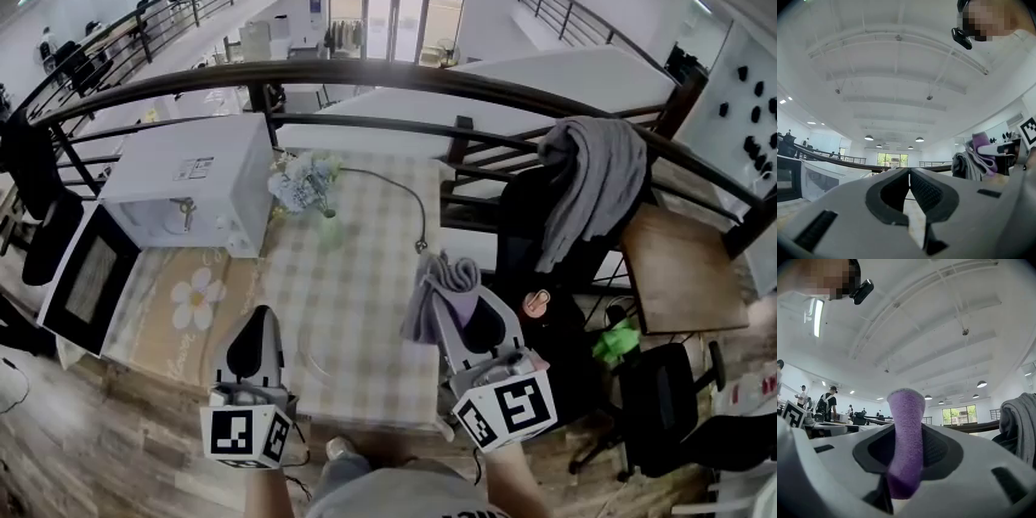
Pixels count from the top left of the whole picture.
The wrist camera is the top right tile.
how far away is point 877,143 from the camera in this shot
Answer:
20.4 feet.
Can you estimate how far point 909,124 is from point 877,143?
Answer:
11.1 feet.
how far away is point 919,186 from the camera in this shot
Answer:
0.3 feet.
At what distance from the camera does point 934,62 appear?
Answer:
5.5 feet.
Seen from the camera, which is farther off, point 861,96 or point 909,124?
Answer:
Point 909,124.
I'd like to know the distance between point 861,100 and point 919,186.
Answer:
13.2 feet.
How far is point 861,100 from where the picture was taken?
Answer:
10.4 feet.
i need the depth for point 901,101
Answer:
11.1 feet.
